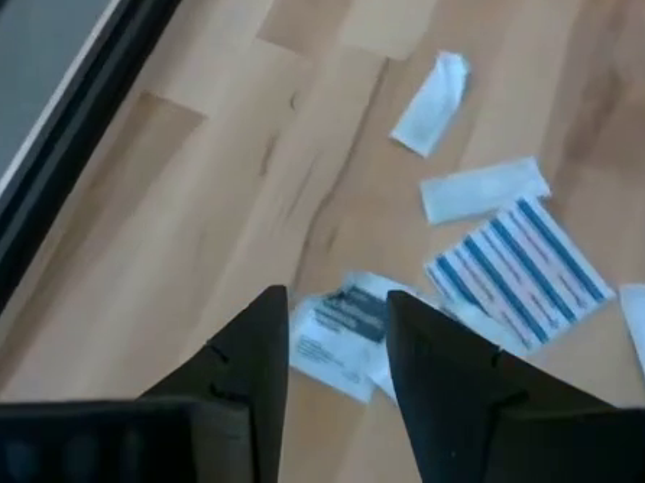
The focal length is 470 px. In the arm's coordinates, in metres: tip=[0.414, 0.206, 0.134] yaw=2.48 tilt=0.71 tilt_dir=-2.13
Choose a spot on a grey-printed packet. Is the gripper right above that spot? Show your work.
Grey-printed packet: pixel (337, 330)
Going straight down, the gripper lands at: (344, 355)
Gap right in the image ≈ -0.003 m
Gap up in the image ≈ 0.012 m
Image right, in the arm's axes = (cos(yaw), sin(yaw)) = (cos(2.48), sin(2.48)) = (-0.789, 0.614)
Image up, in the arm's axes = (-sin(yaw), cos(yaw)) = (-0.614, -0.789)
Move = gap right · image right + gap up · image up = -0.003 · (-0.789, 0.614) + 0.012 · (-0.614, -0.789) = (-0.005, -0.011) m
New position = tip + move = (0.414, 0.206) + (-0.005, -0.011) = (0.409, 0.195) m
Distance to move = √((-0.005)² + (-0.011)²) = 0.012 m
Lined up (within 0.02 m)? 0.012 < 0.02, so yes
